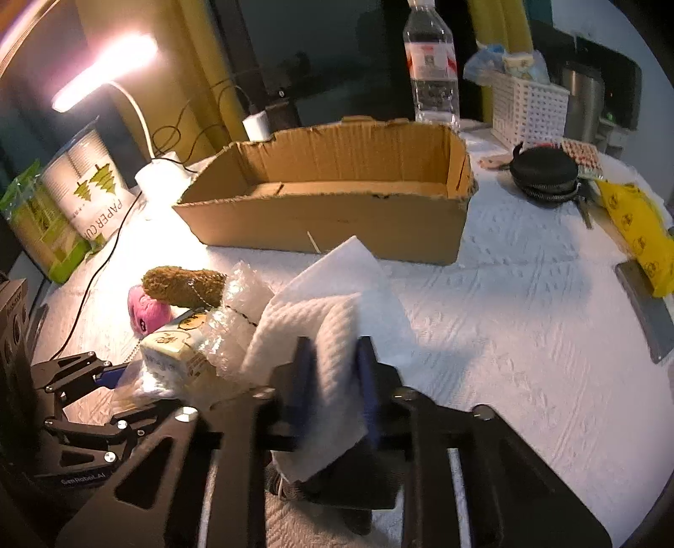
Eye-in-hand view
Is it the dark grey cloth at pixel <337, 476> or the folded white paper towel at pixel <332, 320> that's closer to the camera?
The closer one is the dark grey cloth.
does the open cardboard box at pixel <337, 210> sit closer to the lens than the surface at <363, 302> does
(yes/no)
no
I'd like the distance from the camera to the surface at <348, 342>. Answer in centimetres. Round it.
11 cm.
